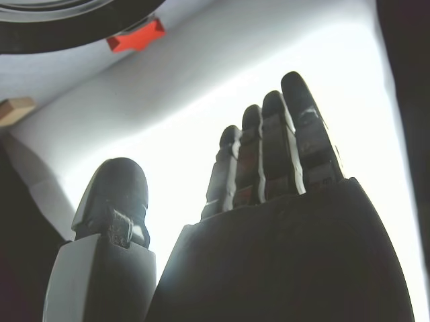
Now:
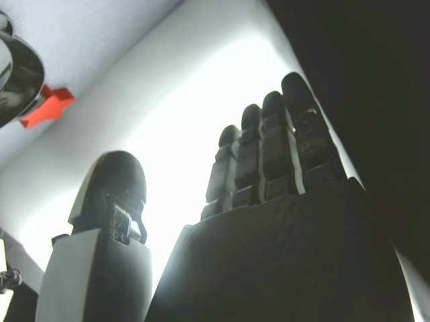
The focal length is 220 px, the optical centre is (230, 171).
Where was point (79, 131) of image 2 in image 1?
[148, 72]
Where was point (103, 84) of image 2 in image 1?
[189, 27]
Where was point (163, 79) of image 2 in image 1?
[253, 33]
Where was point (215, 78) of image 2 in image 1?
[306, 43]
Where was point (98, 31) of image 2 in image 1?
out of view
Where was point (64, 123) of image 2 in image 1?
[134, 60]
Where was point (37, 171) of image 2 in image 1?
[92, 105]
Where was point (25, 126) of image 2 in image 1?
[112, 48]
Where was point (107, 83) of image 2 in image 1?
[193, 26]
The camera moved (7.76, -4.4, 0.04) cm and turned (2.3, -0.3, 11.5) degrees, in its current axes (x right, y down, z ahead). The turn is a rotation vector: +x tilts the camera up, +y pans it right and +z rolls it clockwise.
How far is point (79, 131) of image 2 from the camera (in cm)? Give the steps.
Match in image 1: (148, 72)
Lens distortion: small
With the camera's turn undone = (148, 72) rotated by (-2.3, 0.3, -11.5) degrees = (134, 100)
Shift in x = 134 − 79 = 55 px
Pixels from centre = 134 − 230 = -96 px
Depth = (focal length × move right − pixels from centre × move ahead) ÷ shift = (220 × 7.76 − (-96) × 0.04) ÷ 55 = (1707.2 − (-3.84)) ÷ 55 = 1711.04 ÷ 55 = 31.1 cm
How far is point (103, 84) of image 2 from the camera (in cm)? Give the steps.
Match in image 1: (189, 27)
Lens distortion: small
With the camera's turn undone = (189, 27) rotated by (-2.3, 0.3, -11.5) degrees = (165, 50)
Shift in x = 165 − 103 = 62 px
Pixels from centre = 165 − 230 = -65 px
Depth = (focal length × move right − pixels from centre × move ahead) ÷ shift = (220 × 7.76 − (-65) × 0.04) ÷ 62 = (1707.2 − (-2.6)) ÷ 62 = 1709.8 ÷ 62 = 27.6 cm
